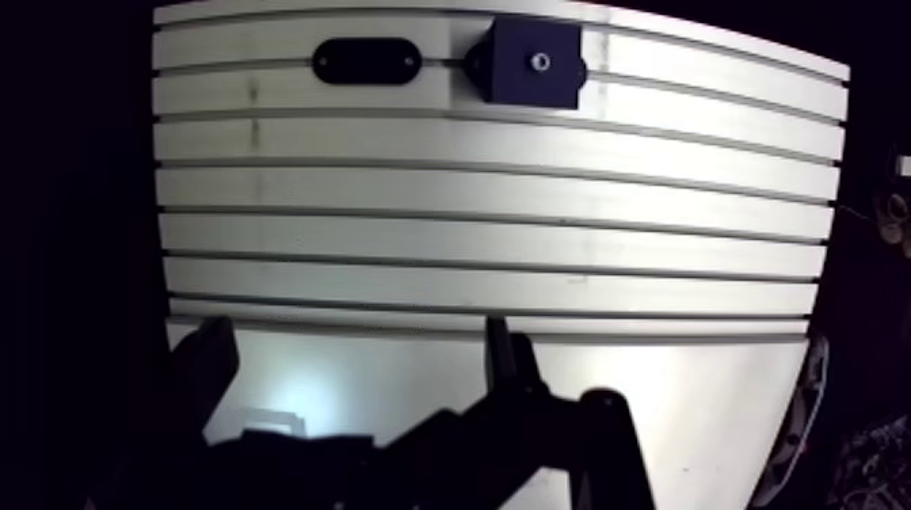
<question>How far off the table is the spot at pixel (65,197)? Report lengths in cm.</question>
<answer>2.6 centimetres.</answer>
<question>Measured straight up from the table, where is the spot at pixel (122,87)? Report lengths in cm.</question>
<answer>1.6 centimetres.</answer>
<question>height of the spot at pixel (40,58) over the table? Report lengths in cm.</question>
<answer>1.8 centimetres.</answer>
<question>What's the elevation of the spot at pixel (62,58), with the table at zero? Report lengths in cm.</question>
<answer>2.1 centimetres.</answer>
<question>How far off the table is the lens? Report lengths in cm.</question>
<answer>50.8 centimetres.</answer>
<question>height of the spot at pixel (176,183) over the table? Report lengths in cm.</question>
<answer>0.0 centimetres.</answer>
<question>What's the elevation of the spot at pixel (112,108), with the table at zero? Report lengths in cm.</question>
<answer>2.0 centimetres.</answer>
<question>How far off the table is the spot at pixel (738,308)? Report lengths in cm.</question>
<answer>0.0 centimetres.</answer>
